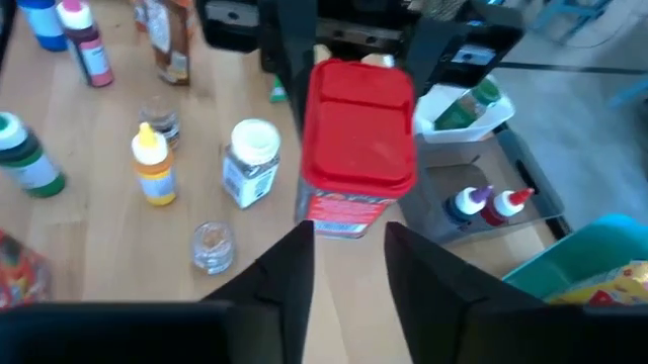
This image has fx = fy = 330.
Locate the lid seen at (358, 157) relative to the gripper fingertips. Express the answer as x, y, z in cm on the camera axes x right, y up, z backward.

(0.4, 2.8, -2.3)

